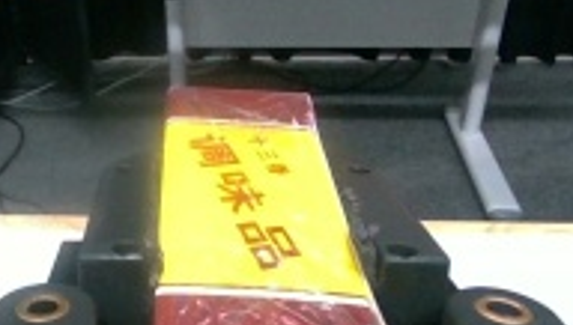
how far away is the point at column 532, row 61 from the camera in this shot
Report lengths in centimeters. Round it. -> It's 235 centimeters away.
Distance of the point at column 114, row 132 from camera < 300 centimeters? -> yes
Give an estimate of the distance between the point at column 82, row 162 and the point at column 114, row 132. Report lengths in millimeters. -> Best guess: 170 millimeters.
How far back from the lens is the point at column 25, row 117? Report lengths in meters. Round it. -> About 1.83 meters from the camera.
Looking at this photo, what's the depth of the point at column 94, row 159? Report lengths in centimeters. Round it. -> That's 166 centimeters.
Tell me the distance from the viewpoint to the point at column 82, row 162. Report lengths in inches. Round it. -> Close to 65 inches.
